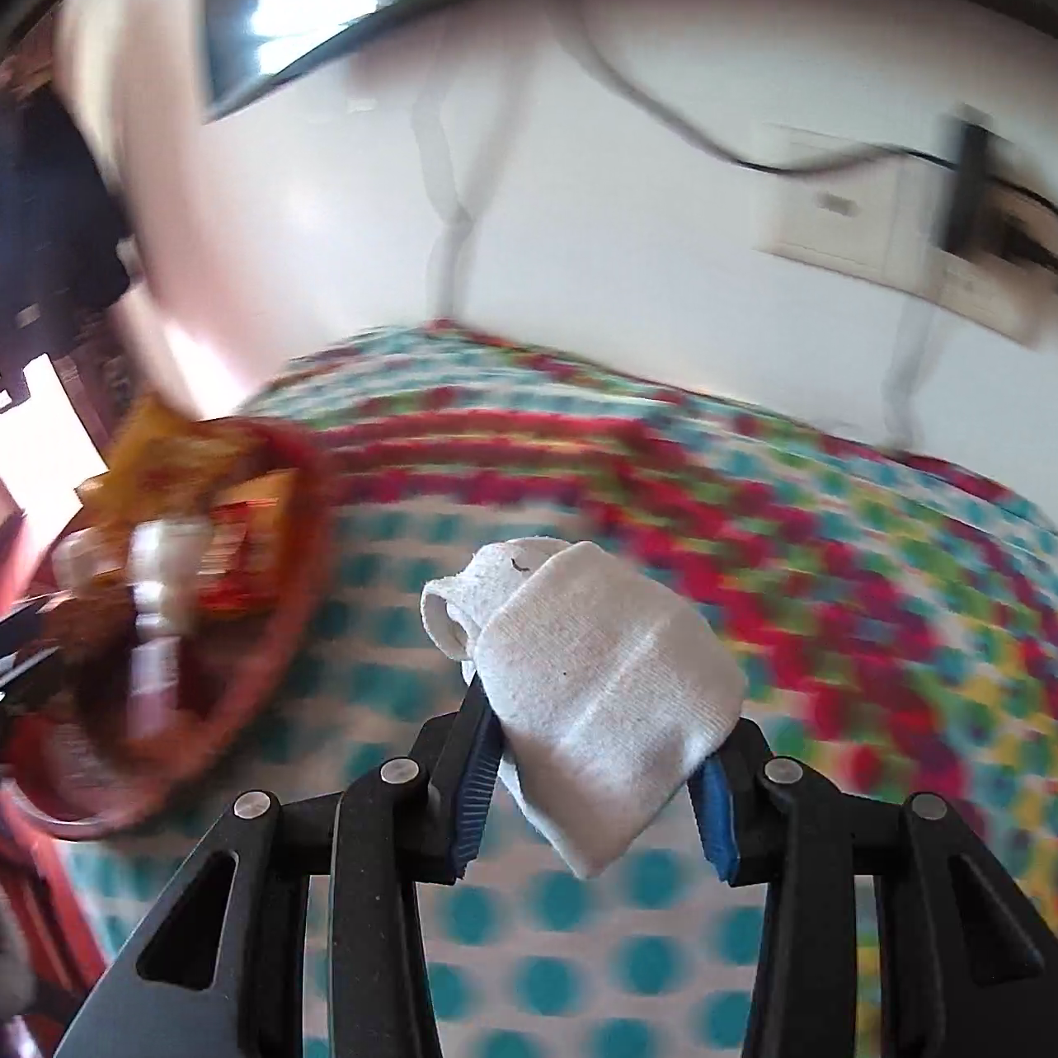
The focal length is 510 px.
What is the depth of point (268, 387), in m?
0.41
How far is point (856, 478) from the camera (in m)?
0.29
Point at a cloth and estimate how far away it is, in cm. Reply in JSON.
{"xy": [613, 687], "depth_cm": 8.9}
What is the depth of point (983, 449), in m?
0.26
